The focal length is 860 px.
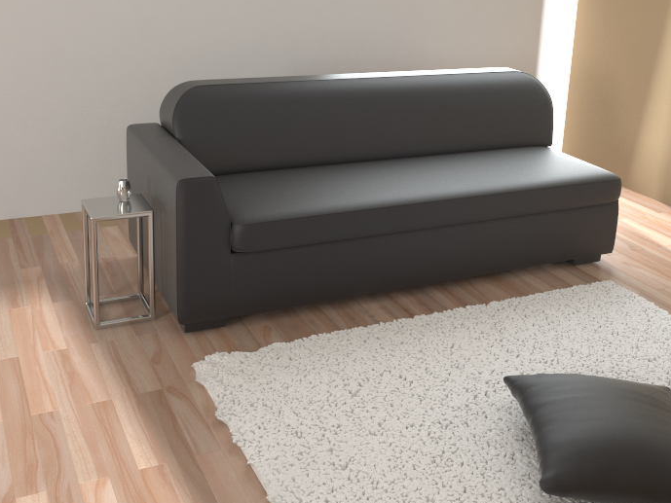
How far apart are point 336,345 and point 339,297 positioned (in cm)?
37

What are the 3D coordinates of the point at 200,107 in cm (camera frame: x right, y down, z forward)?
(-61, -65, 382)

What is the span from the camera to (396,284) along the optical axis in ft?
12.4

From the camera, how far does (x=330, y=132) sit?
4039 mm

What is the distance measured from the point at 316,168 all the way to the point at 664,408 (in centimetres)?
188

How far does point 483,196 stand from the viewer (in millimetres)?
3778

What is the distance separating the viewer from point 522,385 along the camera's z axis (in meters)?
2.85

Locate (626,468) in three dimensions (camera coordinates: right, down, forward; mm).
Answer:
(809, 597, 2454)

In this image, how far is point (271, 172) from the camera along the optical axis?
389 cm

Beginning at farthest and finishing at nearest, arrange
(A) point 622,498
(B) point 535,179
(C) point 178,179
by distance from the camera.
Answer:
(B) point 535,179
(C) point 178,179
(A) point 622,498

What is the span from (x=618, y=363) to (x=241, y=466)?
1490 mm

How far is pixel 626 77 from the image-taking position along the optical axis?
533 centimetres

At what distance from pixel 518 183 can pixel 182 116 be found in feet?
5.09

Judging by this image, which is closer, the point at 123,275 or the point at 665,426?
the point at 665,426

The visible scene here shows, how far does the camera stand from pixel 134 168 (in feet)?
12.6

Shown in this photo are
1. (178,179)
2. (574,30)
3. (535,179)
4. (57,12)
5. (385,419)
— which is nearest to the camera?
(385,419)

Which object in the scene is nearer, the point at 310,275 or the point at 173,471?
the point at 173,471

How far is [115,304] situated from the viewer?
3692 mm

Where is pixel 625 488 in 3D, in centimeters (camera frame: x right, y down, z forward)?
(80, 65, 244)

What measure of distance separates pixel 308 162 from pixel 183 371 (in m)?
1.22

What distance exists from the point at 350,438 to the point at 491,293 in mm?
1361

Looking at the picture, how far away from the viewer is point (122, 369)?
320 centimetres
